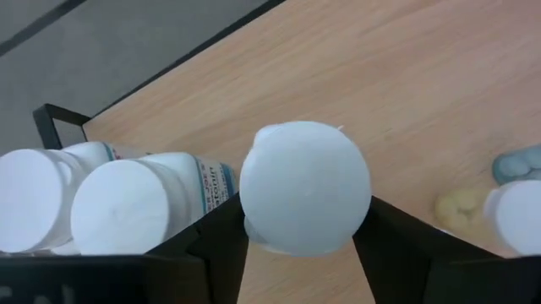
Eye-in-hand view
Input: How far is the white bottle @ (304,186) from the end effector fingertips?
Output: about 0.034 meters
